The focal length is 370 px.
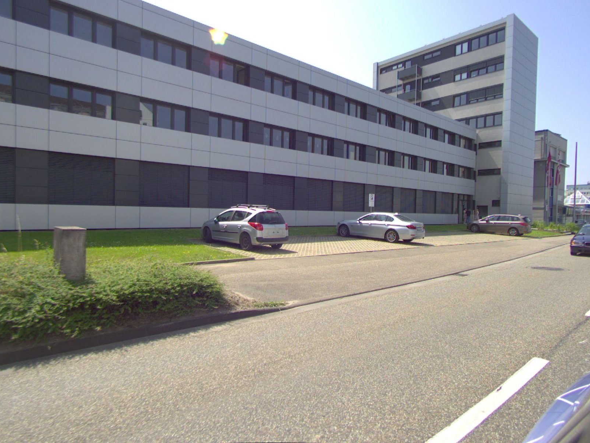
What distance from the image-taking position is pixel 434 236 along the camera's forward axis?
23.3 metres

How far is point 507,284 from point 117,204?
641 inches

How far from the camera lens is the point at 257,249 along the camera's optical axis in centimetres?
1332

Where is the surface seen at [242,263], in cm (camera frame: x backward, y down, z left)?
(-1018, 114, 149)

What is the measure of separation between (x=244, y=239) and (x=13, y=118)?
10.9 metres

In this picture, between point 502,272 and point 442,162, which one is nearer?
point 502,272

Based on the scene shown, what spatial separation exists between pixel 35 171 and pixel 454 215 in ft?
126

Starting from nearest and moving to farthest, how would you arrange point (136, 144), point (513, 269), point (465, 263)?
1. point (513, 269)
2. point (465, 263)
3. point (136, 144)

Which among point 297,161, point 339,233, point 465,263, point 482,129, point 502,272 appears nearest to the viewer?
point 502,272

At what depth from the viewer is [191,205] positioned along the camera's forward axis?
20.1 m

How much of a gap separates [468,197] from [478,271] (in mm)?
37185

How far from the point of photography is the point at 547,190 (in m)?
54.6

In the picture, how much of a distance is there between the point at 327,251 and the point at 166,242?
5.94 meters

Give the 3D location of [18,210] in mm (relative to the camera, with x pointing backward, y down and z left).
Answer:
(-14640, -436, 11509)

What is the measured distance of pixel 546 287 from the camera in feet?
27.7

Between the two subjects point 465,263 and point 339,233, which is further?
point 339,233

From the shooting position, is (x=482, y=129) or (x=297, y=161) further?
(x=482, y=129)

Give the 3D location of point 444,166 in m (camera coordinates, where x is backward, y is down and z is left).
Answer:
(-40.20, -5.69, -16.00)

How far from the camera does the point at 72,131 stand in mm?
15862

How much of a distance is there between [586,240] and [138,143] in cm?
2096

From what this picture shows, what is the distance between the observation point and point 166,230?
1703 centimetres

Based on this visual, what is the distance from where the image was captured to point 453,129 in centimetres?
4034

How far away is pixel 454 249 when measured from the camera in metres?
16.8
